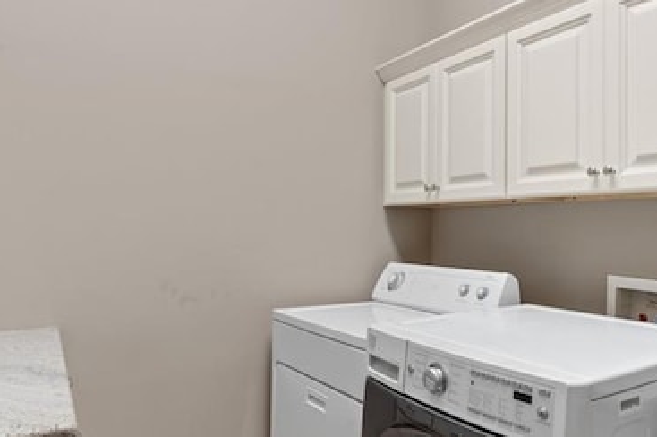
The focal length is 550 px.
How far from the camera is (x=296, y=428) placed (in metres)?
1.97

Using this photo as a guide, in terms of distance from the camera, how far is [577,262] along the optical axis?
1.98 metres

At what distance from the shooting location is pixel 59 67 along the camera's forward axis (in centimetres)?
196

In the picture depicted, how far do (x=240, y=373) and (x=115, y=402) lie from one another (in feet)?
1.50

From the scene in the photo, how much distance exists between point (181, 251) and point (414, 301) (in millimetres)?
915

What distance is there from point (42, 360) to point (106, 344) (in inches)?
20.5

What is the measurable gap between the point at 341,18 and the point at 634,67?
1.36 m

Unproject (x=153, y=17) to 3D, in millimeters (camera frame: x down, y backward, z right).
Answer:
(-726, -2107, -624)

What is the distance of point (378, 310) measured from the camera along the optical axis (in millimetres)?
2165

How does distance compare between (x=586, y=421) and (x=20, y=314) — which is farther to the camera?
(x=20, y=314)

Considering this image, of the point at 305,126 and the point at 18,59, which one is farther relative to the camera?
the point at 305,126

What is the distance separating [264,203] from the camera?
2.29 metres

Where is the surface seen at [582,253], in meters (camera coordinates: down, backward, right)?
(0.13, -1.96, 0.94)

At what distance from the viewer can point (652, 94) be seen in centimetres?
142

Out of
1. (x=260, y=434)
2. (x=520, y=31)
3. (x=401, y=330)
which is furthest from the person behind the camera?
(x=260, y=434)

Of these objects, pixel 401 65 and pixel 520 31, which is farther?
pixel 401 65

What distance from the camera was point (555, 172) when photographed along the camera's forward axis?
5.64ft

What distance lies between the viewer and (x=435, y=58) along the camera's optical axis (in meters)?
2.25

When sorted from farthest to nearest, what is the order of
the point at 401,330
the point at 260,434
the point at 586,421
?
1. the point at 260,434
2. the point at 401,330
3. the point at 586,421

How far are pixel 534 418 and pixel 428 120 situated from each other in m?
1.49

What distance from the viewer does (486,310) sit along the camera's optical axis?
1845 mm

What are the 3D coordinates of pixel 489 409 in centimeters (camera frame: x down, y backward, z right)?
(40, -112, 34)

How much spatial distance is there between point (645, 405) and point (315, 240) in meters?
1.52
